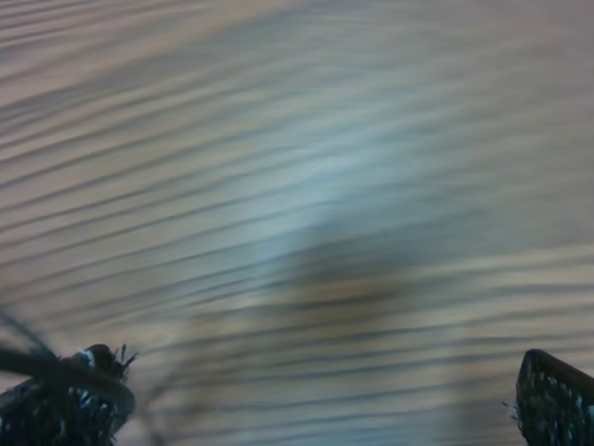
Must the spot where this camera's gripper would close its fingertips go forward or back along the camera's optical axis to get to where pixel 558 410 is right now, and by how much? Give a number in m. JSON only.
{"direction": "back", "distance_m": 0.018}

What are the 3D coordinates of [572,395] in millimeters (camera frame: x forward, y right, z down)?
(72, 52, 33)

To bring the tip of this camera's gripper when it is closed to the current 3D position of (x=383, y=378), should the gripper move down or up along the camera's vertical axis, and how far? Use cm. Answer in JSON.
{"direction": "down", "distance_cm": 2.3}

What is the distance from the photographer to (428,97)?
154mm

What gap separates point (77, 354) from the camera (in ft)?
0.522

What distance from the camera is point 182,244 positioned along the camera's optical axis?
15.9cm

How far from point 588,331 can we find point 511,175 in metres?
0.064

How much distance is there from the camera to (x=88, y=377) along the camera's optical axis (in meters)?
0.085

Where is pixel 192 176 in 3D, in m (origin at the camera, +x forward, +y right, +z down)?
(0.160, -0.041, -0.018)

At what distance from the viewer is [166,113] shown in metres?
0.164

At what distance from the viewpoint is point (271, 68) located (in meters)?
0.161

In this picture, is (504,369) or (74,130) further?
(74,130)

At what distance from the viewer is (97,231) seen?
0.162 metres

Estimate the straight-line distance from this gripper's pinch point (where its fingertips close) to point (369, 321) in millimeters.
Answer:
58

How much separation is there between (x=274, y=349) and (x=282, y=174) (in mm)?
67

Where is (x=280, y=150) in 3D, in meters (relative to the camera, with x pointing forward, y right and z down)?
(0.158, -0.006, -0.028)

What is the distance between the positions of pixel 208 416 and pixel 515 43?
0.187 m

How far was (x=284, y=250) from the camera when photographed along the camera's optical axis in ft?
0.507

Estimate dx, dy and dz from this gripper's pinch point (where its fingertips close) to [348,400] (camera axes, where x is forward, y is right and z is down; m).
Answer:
(0.053, 0.013, 0.031)

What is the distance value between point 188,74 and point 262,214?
0.065 meters

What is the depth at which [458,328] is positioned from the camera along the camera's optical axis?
0.478ft

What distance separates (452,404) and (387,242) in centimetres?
6.4

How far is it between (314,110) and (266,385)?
10.7 centimetres
